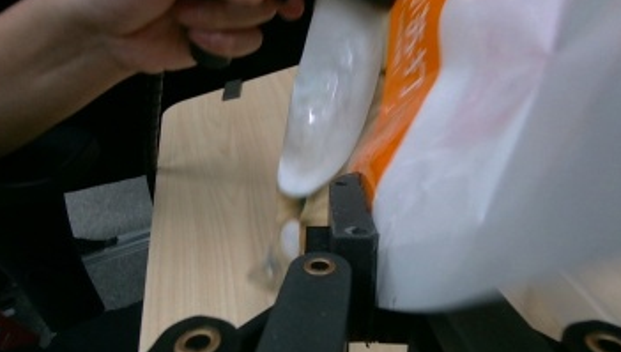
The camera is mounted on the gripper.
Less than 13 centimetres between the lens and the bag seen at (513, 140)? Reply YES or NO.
YES.

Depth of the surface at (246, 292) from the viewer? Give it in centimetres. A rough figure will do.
Roughly 24 centimetres.

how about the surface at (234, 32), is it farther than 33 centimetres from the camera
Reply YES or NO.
NO.

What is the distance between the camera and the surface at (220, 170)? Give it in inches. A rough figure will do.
Roughly 14 inches.

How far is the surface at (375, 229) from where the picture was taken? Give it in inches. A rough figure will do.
Roughly 3 inches.

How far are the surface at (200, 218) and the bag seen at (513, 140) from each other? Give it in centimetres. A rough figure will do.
Roughly 27 centimetres.

